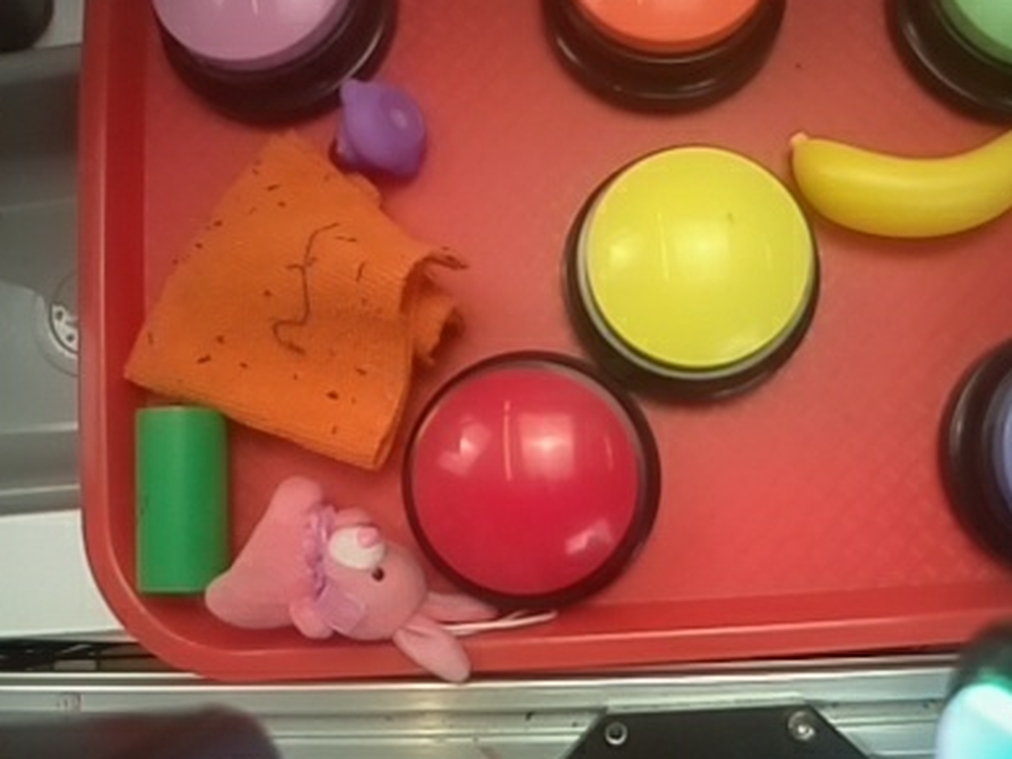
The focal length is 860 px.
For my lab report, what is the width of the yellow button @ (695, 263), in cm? 8.0 cm.
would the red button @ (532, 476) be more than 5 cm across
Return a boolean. True
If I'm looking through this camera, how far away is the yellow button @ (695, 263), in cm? 27.1 cm.
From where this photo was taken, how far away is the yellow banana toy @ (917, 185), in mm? 282 mm.
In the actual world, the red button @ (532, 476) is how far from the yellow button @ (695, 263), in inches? 3.3 in.
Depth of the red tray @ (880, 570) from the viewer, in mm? 296 mm.
